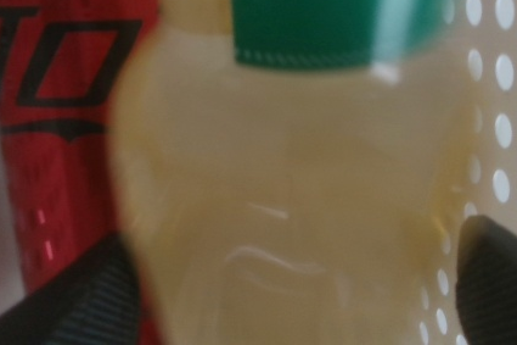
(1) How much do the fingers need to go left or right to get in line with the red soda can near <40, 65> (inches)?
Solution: 2.6 left
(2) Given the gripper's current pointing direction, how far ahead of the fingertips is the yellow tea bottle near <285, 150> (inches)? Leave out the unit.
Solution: 2.4
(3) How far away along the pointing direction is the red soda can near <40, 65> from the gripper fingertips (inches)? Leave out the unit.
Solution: 1.3
